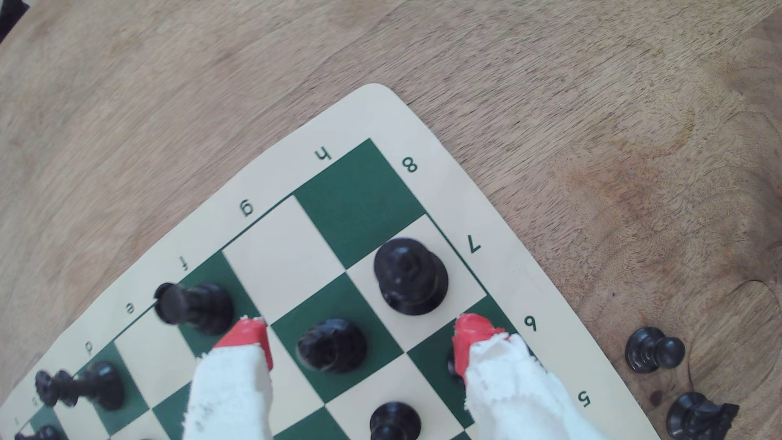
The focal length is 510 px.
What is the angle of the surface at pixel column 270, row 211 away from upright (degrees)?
88
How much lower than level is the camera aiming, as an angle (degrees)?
77
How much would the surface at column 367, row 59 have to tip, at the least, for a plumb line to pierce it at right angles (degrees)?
0
